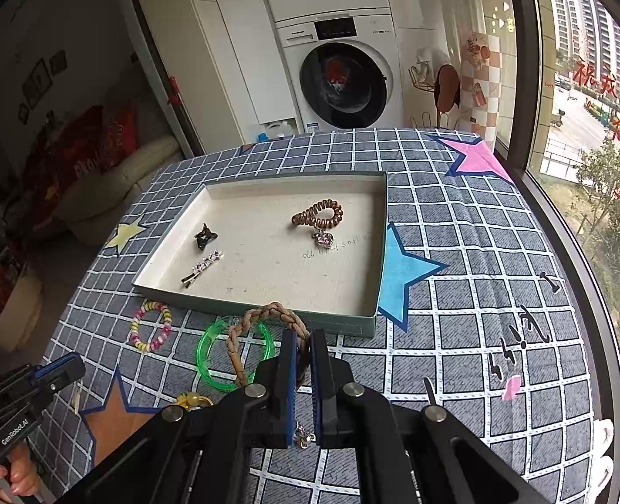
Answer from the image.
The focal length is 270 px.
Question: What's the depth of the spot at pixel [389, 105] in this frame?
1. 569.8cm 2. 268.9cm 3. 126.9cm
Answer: 3. 126.9cm

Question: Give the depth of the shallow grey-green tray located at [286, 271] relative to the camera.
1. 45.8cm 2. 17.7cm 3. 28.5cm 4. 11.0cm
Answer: 3. 28.5cm

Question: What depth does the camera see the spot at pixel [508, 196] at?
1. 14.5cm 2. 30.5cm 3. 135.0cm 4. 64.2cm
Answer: 2. 30.5cm

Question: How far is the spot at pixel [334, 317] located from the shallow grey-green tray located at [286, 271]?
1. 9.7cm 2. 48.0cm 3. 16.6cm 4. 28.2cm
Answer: 1. 9.7cm

